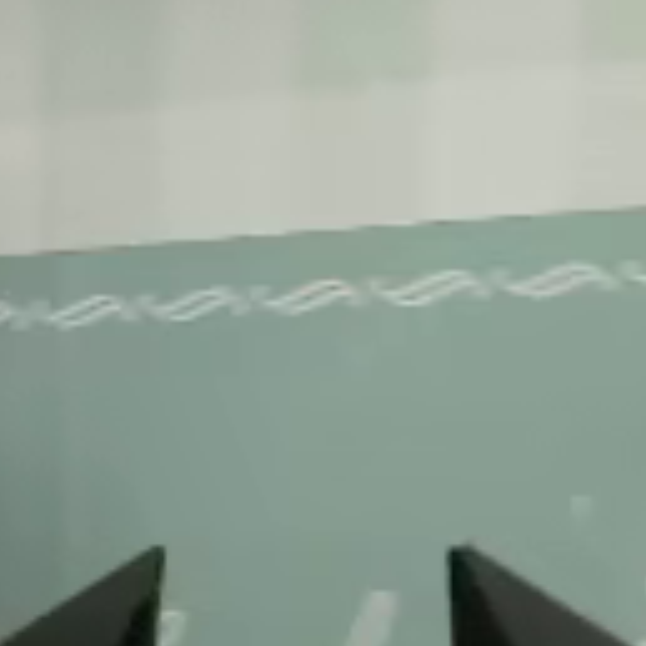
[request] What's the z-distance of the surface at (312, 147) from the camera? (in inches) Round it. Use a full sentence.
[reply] The distance between the lens and the surface at (312, 147) is 14in.
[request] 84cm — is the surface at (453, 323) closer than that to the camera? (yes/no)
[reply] Yes.
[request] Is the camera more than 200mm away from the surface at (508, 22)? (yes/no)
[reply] Yes.
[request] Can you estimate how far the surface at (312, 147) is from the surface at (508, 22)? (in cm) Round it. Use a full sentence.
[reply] The actual distance between the surface at (508, 22) and the surface at (312, 147) is close to 7cm.
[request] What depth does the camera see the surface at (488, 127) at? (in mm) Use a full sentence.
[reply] Along the camera's viewing axis, the surface at (488, 127) is 341mm out.
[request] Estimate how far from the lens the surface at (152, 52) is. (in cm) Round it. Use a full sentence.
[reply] The z-distance from the camera to the surface at (152, 52) is 36cm.
